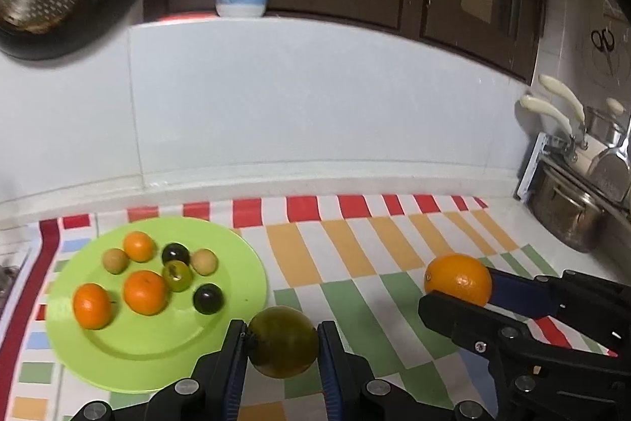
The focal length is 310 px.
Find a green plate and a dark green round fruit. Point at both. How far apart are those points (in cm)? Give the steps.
Green plate: at (145, 353), depth ≈ 22.9 cm
Dark green round fruit: at (283, 341), depth ≈ 11.0 cm
Difference in the image plane ≈ 12.4 cm
Depth difference = 22.9 - 11.0 = 11.9 cm
Distance = √(difference in the image plane² + depth difference²) = √(12.4² + 11.9²) = 17.2 cm
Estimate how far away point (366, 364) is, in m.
0.096
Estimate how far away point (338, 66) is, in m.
0.327
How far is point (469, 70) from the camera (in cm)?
35.6
